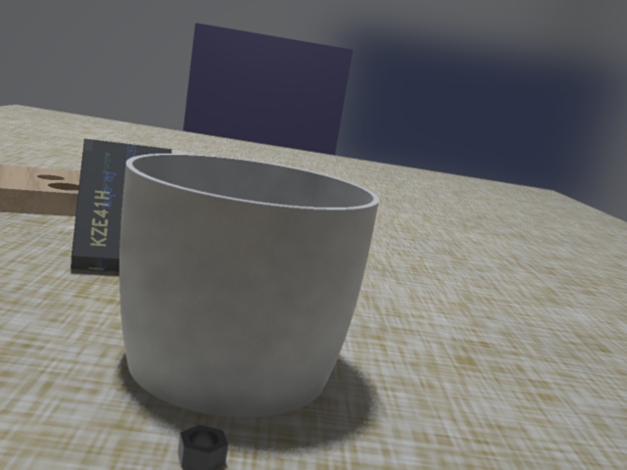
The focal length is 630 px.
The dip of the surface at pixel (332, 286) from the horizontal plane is 88 deg.
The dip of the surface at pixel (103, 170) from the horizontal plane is 37 deg.
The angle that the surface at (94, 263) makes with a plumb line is 36 deg.
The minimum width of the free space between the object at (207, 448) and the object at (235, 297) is 2 centimetres.
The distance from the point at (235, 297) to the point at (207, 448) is 6 centimetres.
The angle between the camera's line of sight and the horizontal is 13 deg.
